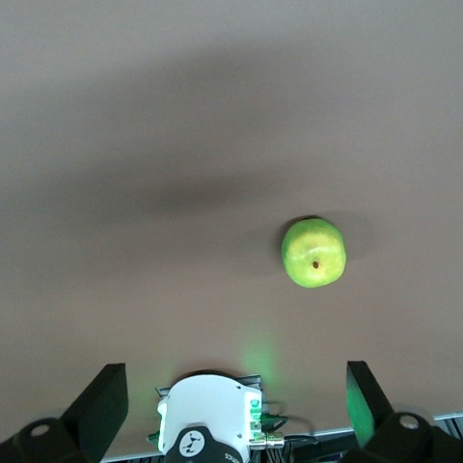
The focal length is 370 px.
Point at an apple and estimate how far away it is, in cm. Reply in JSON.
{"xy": [313, 256], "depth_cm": 43.2}
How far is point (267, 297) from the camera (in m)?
0.549
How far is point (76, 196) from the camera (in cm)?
45.2
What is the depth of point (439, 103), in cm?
40.0
